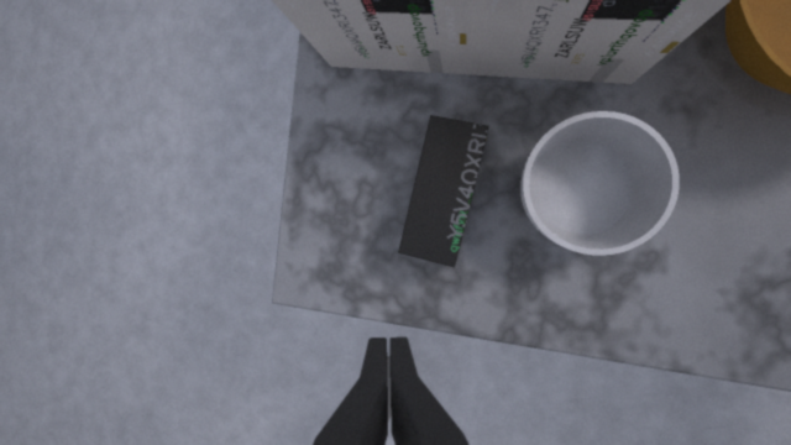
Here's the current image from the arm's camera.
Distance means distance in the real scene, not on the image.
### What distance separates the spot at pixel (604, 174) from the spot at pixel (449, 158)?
around 93 mm

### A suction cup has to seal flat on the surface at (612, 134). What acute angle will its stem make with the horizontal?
around 6 degrees

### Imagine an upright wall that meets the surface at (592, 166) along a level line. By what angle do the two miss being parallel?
around 90 degrees

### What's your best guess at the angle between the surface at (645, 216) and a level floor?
around 85 degrees

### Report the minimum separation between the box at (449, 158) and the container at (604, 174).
around 23 mm

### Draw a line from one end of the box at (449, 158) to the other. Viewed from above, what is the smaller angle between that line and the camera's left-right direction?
around 77 degrees

